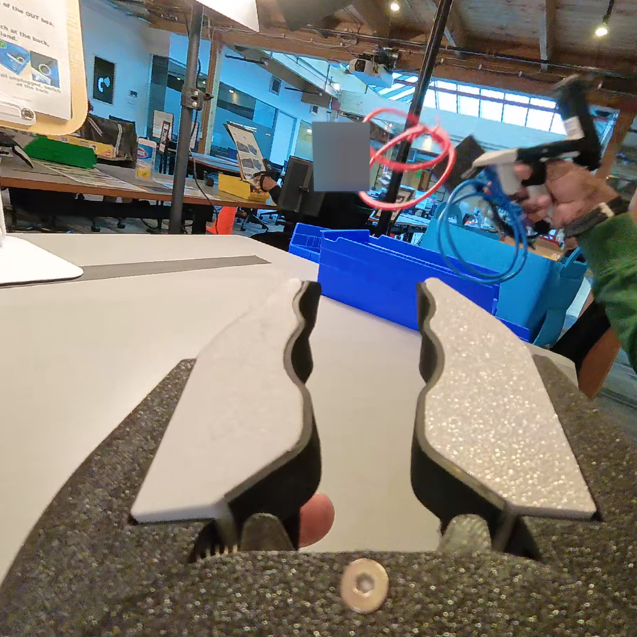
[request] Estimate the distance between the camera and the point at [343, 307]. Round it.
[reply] 63 centimetres.
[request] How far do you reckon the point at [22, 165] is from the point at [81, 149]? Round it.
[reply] approx 35 centimetres
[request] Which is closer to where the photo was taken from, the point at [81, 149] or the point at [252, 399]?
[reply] The point at [252, 399] is closer to the camera.
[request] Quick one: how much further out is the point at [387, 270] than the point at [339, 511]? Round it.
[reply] I'd say 35 centimetres.
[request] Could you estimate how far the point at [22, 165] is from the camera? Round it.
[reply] Looks like 183 centimetres.
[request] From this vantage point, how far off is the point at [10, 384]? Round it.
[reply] Approximately 30 centimetres.
